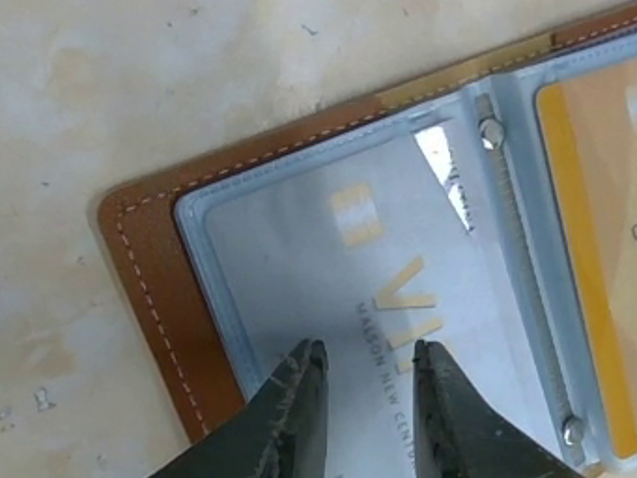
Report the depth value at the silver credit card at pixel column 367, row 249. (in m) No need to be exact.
0.16 meters

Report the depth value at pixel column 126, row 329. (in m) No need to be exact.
0.15 meters

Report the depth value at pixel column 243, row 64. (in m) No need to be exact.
0.15 meters

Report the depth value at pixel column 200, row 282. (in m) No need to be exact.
0.15 meters

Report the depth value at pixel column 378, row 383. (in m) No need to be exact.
0.16 meters

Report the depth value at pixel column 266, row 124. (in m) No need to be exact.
0.15 meters

